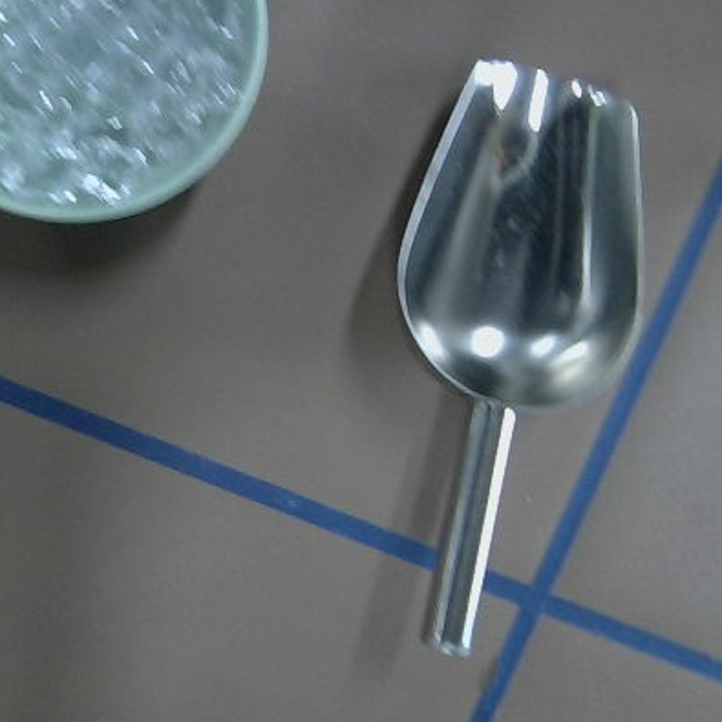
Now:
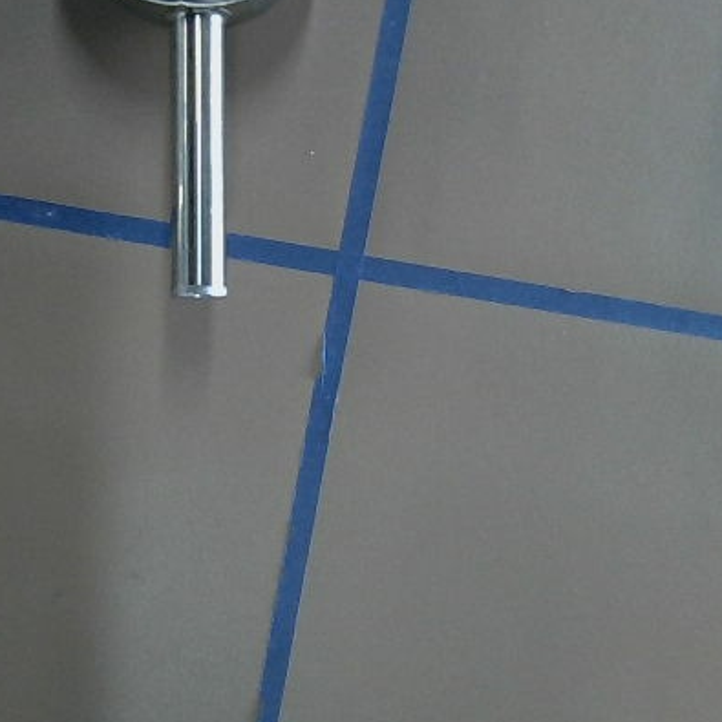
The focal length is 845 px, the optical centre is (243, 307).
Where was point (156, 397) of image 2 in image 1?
[343, 681]
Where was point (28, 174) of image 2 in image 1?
[282, 465]
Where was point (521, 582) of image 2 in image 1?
out of view
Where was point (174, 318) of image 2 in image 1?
[374, 612]
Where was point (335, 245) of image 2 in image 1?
[527, 580]
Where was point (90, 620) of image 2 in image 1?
out of view
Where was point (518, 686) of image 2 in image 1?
out of view
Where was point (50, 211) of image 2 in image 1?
[293, 500]
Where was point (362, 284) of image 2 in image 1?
[542, 618]
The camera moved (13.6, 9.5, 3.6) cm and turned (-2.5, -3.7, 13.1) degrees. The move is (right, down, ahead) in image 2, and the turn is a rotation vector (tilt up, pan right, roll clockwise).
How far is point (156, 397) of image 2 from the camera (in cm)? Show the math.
In image 1: (343, 681)
Lens distortion: small
Corrected for the turn = (343, 681) rotated by (2.5, 3.7, -13.1) degrees = (474, 604)
Shift in x = 474 - 156 = 318 px
Pixels from centre = 474 - 243 = 231 px
Depth = (focal length * move right - pixels from centre * move ahead) / shift = (845 * 13.6 - 231 * 3.6) / 318 = (11492 - 831.6) / 318 = 10660.4 / 318 = 33.5 cm
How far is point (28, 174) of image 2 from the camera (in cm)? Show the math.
In image 1: (282, 465)
Lens distortion: small
Corrected for the turn = (282, 465) rotated by (2.5, 3.7, -13.1) degrees = (367, 409)
Shift in x = 367 - 28 = 339 px
Pixels from centre = 367 - 243 = 124 px
Depth = (focal length * move right - pixels from centre * move ahead) / shift = (845 * 13.6 - 124 * 3.6) / 339 = (11492 - 446.4) / 339 = 11045.6 / 339 = 32.6 cm
